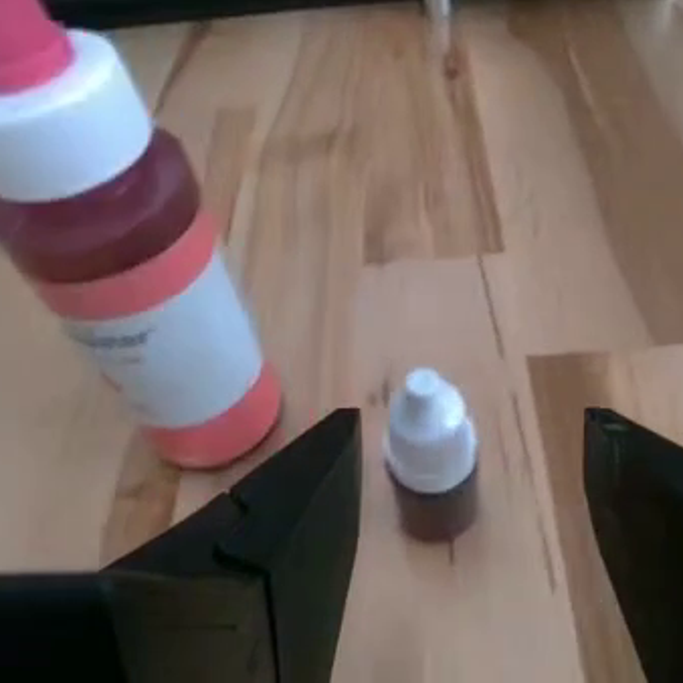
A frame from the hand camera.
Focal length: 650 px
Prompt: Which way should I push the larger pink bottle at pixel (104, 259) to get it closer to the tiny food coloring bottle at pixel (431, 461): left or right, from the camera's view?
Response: Right

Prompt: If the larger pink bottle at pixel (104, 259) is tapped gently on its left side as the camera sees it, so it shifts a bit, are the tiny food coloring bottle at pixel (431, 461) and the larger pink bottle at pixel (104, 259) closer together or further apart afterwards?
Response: Closer together

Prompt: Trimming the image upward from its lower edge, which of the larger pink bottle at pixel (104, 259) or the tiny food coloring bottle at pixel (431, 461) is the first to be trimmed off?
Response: The tiny food coloring bottle

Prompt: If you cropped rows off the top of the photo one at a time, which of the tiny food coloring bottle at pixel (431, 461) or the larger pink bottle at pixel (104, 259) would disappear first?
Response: The larger pink bottle

